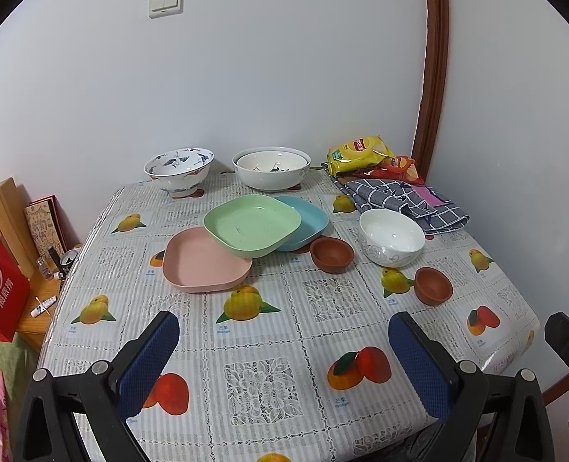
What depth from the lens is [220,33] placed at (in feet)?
1.584

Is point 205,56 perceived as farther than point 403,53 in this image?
No

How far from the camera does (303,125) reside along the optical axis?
0.686m

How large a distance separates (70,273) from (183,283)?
260mm

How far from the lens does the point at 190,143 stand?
643mm

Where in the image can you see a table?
(272,325)

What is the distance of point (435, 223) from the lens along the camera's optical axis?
19.53 inches

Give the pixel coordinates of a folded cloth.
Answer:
[405,203]

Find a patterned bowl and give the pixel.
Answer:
[178, 170]

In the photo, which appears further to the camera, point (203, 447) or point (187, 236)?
point (187, 236)

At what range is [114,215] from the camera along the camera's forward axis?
509 mm

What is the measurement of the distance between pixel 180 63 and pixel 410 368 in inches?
28.66

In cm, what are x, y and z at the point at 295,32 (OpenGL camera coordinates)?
(3.0, 53.5, -51.9)

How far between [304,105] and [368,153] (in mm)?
225

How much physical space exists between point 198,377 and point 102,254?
326 mm

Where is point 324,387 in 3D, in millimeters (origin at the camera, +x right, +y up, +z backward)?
(46, -178, -245)

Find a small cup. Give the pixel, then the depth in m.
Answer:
(331,254), 0.417 m

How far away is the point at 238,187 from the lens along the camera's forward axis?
0.626 meters

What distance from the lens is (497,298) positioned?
0.338 meters

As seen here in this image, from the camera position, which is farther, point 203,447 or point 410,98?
point 410,98

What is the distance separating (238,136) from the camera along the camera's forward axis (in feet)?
2.183
